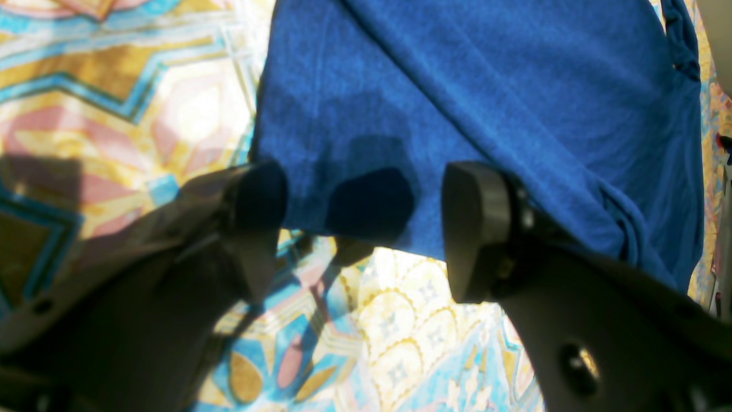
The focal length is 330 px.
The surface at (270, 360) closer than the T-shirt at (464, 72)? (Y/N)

Y

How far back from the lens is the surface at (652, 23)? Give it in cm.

Somewhere near 33.9 cm.

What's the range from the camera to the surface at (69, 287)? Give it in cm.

5.5 cm from the camera.

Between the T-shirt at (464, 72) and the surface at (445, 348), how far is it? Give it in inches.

Straight line: 5.5 in.

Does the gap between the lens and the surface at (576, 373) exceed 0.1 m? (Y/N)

N

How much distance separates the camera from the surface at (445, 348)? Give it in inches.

6.8 in.

